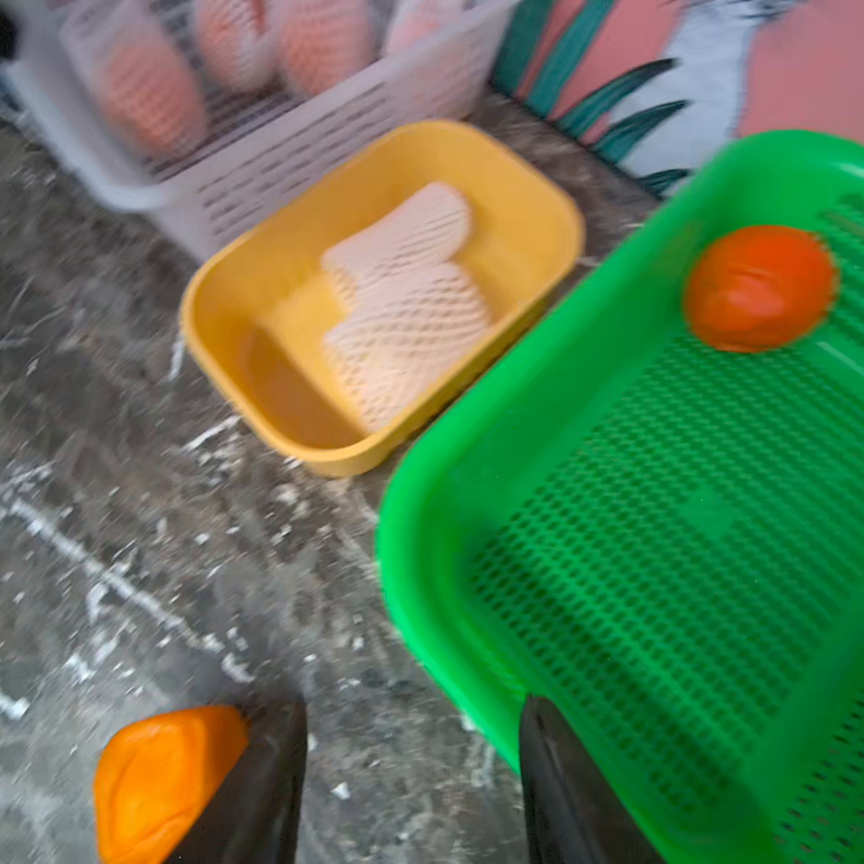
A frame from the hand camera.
### side-to-side offset of the green basket @ (x=776, y=556) from fingertips
In cm, please. Format: JSON Use signs: + is right.
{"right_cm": 22.3}

### The yellow tray @ (x=263, y=307) - right of the hand or not? Format: JSON
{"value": false}

### Which way is the orange @ (x=762, y=283) from the hand, and how far along each of the hand's axes in cm? Format: JSON Count right and down and forward as positive.
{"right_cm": 21.0, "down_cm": -3.9, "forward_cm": 23.9}

